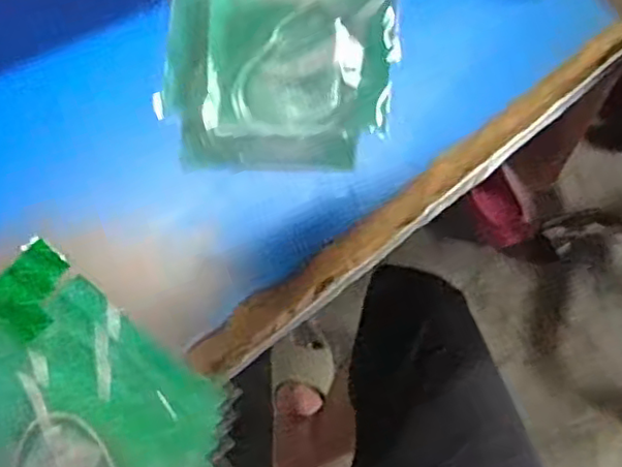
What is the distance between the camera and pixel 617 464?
1.080 m

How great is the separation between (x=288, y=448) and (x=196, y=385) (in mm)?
743

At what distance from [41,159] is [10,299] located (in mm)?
384

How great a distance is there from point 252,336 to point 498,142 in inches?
9.78

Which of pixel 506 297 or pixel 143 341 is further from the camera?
pixel 506 297

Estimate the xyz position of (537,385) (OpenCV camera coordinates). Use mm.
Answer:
(380, 253, 1144)

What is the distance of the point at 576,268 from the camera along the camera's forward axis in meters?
1.248

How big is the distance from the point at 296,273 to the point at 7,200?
324mm

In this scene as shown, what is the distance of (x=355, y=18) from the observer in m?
0.332

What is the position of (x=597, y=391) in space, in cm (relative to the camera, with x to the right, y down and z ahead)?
(48.8, 26.5, 116.8)

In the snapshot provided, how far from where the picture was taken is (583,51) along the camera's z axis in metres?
0.529

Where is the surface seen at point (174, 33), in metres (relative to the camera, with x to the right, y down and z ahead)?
(-0.068, -0.099, 0.307)

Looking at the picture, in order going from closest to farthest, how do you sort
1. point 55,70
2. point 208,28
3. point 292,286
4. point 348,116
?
point 208,28
point 348,116
point 292,286
point 55,70

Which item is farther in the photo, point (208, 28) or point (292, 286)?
point (292, 286)

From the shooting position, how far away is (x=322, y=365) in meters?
1.130

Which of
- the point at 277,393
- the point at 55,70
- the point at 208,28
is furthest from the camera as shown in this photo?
the point at 277,393

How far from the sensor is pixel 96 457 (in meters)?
0.294

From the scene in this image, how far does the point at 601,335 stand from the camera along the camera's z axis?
3.933ft

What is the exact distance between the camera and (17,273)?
0.296 meters

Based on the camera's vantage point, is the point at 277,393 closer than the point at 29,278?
No

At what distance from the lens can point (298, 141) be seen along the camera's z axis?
1.119ft

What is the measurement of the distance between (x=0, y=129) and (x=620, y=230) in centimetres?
108.9

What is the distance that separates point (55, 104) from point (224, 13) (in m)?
0.383
